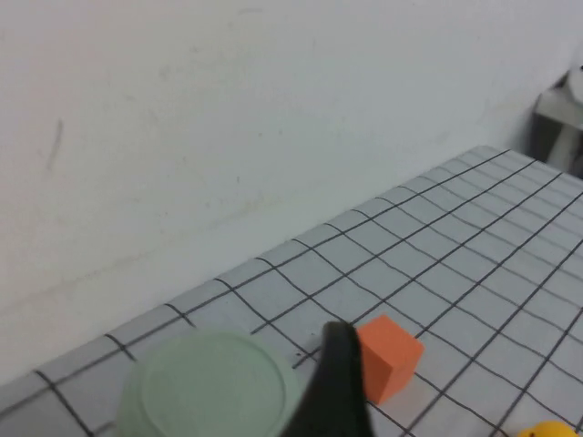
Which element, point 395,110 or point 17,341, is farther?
point 395,110

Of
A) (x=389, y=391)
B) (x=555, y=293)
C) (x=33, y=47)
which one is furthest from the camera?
(x=555, y=293)

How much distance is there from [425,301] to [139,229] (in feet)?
0.888

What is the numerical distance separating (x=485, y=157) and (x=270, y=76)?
0.527 m

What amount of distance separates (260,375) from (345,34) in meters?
0.328

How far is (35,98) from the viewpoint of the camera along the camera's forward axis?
288mm

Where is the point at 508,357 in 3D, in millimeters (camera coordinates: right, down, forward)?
(181, 113, 470)

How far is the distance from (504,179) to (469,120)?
0.112 meters

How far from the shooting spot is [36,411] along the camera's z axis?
1.166 feet

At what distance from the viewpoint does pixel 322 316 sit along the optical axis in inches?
18.78

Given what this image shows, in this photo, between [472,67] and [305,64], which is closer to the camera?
[305,64]

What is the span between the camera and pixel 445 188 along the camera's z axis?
0.712 m

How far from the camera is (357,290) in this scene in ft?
1.691

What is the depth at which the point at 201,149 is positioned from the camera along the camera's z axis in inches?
15.50

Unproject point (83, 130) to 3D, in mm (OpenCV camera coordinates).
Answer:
(-120, -53, 317)

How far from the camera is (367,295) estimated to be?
511 mm

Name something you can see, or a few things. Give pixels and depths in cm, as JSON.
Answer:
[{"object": "pale green cup", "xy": [210, 392], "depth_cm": 17.9}]

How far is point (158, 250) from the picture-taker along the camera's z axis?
0.415 metres
